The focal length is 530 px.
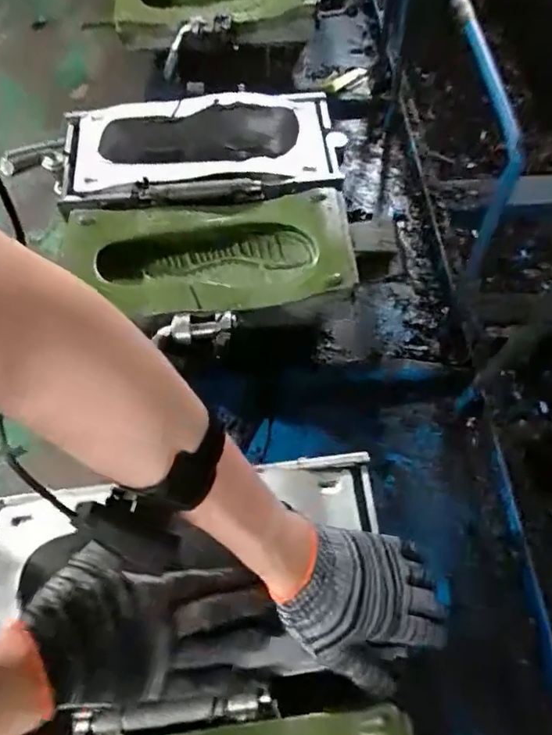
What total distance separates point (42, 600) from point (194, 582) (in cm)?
11.5

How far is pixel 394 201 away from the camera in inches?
36.94

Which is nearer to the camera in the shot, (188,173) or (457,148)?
(188,173)

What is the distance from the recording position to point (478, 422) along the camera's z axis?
0.731 metres

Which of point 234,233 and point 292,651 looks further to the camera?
point 234,233

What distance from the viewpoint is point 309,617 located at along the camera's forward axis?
0.428 m

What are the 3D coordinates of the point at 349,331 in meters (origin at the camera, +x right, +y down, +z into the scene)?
(0.114, -0.056, 0.820)

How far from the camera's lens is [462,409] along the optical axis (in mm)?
741

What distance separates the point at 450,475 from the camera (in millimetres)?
707

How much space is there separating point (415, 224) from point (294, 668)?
0.717 meters

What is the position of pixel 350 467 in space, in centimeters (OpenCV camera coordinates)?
(7.8, 10.4, 54.9)

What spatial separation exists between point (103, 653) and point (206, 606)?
3.33 inches

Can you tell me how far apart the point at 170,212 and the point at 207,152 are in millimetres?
106

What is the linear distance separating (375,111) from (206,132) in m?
0.404

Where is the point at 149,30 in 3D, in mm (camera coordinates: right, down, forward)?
(-221, -593, 941)

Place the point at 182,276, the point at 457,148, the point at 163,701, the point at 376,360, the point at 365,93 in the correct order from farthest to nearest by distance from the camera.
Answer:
the point at 457,148 → the point at 365,93 → the point at 376,360 → the point at 182,276 → the point at 163,701

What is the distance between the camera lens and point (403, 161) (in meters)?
0.952

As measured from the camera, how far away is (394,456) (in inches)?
28.82

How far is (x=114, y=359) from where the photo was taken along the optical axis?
0.310m

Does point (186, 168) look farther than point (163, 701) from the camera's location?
Yes

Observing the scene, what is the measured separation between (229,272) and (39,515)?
36.6 centimetres

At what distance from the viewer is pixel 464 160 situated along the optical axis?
5.511 ft

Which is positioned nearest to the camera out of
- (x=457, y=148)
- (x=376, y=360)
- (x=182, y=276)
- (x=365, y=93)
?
(x=182, y=276)
